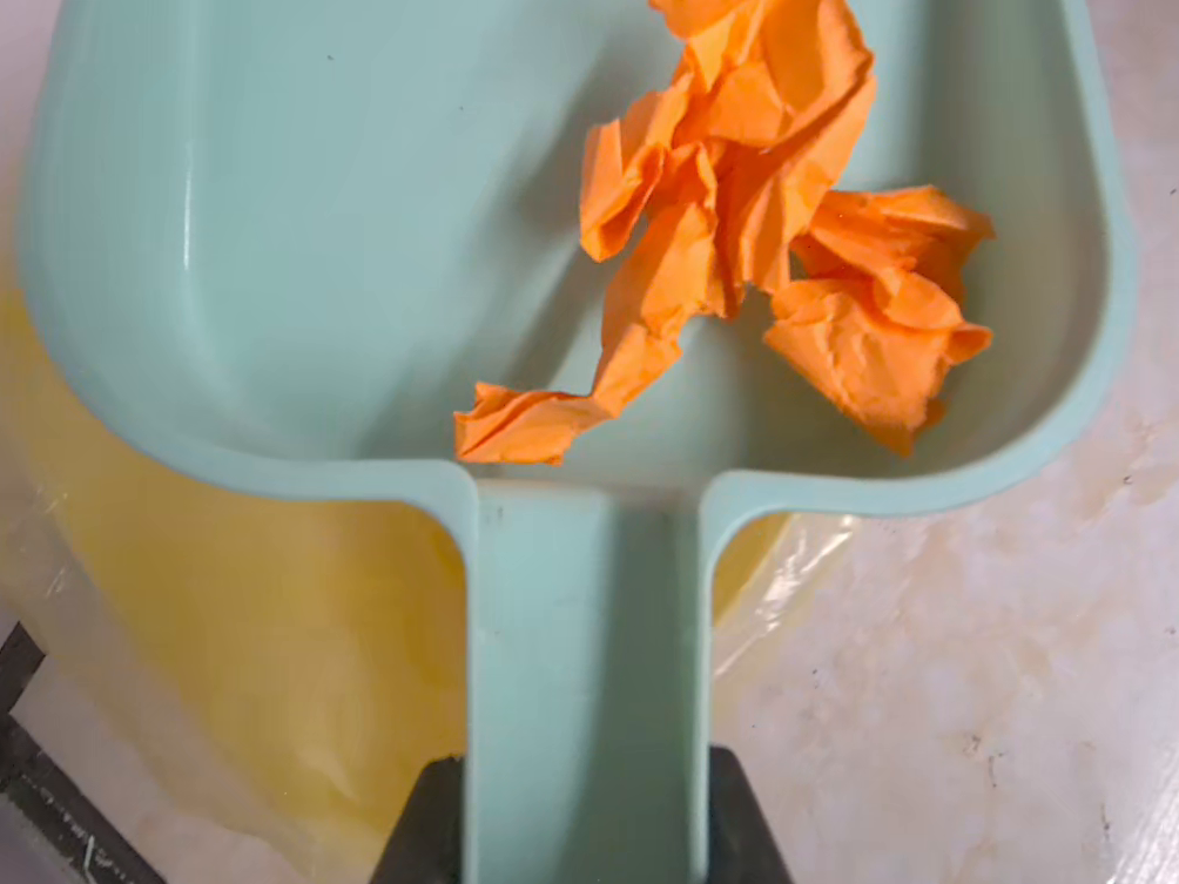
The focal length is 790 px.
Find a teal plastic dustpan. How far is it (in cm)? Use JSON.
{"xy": [359, 22], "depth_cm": 13.5}
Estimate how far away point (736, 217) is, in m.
0.119
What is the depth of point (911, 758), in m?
0.379
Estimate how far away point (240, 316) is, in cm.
12.5
